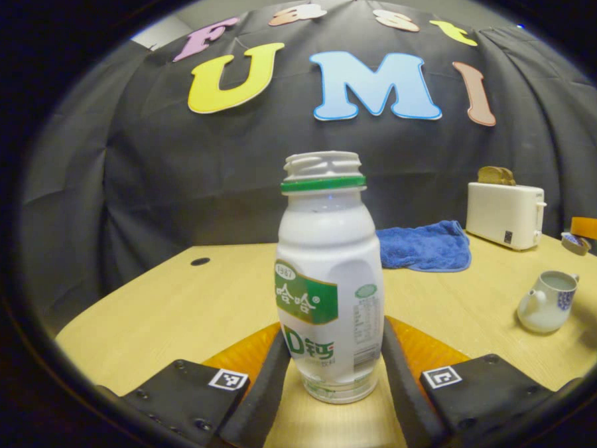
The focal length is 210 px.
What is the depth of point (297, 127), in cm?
50.9
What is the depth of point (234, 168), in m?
0.543
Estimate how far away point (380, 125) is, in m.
0.500
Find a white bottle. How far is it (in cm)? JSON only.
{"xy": [328, 273], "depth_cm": 8.1}
